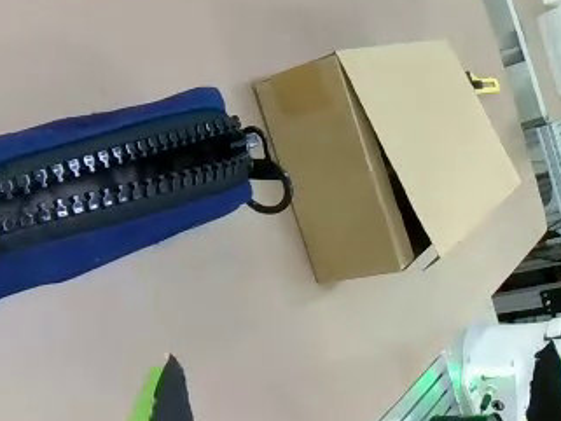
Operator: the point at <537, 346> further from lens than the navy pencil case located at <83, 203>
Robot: Yes
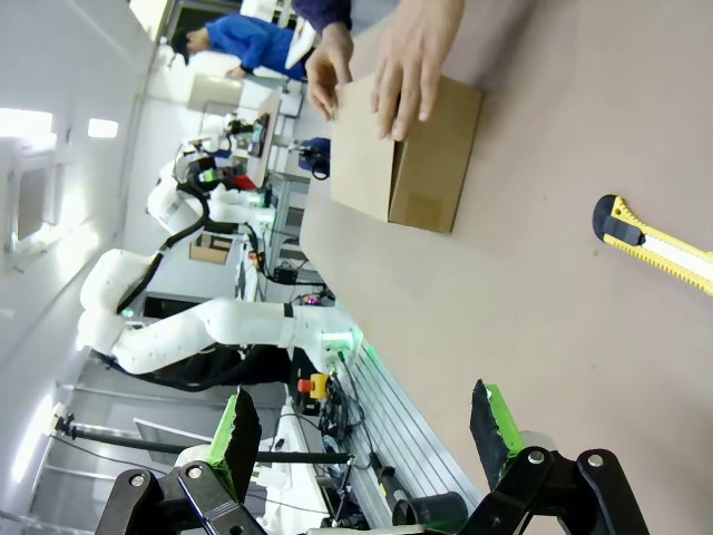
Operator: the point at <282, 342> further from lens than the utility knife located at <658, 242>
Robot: Yes
